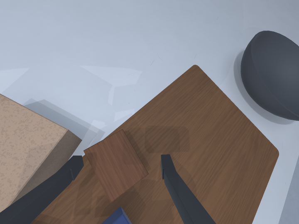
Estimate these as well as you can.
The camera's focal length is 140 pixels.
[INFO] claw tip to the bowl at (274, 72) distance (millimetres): 411
